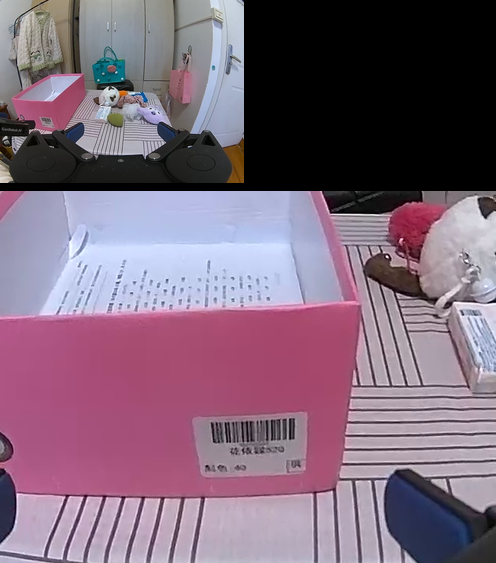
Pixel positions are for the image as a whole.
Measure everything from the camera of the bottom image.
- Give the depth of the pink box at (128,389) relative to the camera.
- 24.3 cm
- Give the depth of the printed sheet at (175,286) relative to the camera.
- 45.6 cm
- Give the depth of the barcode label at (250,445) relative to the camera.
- 25.9 cm
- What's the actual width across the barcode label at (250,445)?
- 5.1 cm
